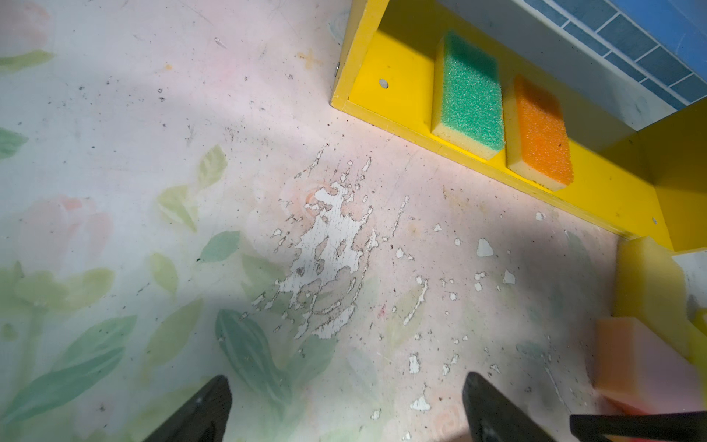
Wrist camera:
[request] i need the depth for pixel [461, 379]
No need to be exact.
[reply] 19 centimeters
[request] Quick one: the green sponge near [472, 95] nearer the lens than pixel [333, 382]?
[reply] nope
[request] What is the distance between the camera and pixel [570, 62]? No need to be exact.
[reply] 42 centimeters
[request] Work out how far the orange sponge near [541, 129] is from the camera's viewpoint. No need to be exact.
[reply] 27 centimeters
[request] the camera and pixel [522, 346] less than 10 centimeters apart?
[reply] nope
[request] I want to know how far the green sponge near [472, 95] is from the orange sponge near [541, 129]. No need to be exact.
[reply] 10 centimeters
